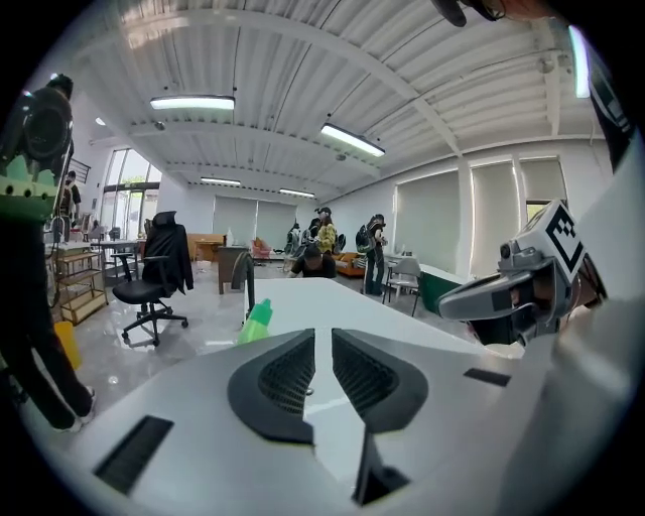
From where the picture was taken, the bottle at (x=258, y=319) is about 20 cm away.
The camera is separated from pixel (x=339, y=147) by 276 cm.
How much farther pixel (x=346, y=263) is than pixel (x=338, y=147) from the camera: 124 cm.
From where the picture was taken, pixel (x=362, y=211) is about 442 cm away.
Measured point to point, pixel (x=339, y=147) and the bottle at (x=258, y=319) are 349 cm apart.
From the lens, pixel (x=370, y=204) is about 414 cm away.
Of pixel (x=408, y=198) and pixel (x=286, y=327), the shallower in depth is pixel (x=286, y=327).
